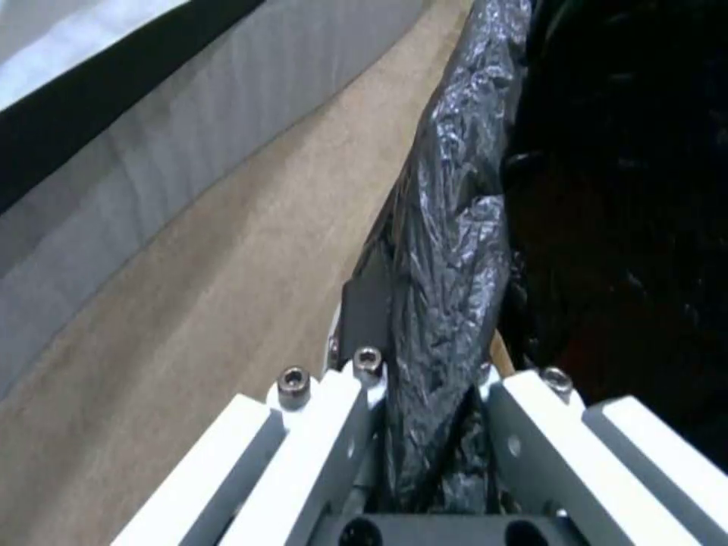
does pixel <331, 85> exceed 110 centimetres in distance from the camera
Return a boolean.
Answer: false
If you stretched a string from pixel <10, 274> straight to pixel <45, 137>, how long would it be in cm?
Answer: 15.4
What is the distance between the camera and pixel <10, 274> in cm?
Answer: 34.9
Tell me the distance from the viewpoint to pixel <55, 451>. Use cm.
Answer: 37.5
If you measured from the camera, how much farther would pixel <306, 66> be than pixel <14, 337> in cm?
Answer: 22.3
